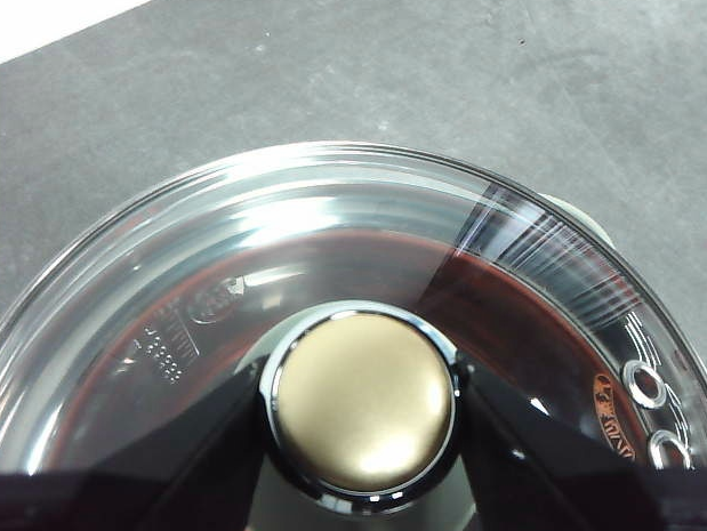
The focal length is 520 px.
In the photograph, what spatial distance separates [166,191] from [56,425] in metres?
0.083

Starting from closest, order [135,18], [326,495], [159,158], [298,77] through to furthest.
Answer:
[326,495] → [159,158] → [298,77] → [135,18]

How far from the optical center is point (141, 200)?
0.181m

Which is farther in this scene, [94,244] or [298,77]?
[298,77]

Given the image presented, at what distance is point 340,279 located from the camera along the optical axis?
195mm

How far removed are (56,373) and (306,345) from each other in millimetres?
98

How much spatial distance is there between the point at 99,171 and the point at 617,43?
496 millimetres

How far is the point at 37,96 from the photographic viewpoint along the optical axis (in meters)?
0.453

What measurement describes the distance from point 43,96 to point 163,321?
0.380m

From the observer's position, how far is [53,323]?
0.165 meters

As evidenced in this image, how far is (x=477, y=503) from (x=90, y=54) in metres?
0.520

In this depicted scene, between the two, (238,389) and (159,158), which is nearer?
(238,389)

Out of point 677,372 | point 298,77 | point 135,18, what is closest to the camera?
point 677,372

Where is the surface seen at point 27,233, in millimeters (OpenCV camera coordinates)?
(-235, -23, 380)

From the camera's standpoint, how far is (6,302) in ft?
1.156

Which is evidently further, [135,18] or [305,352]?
[135,18]

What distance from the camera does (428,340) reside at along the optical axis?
11.7 cm

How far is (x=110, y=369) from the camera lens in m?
0.171

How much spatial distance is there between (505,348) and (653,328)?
0.049m

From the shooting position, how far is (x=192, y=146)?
42.3cm

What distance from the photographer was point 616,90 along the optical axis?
1.570 feet

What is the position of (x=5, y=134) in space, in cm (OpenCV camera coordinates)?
(-28.5, -10.8, 42.9)

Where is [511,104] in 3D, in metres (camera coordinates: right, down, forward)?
(0.142, -0.145, 0.466)
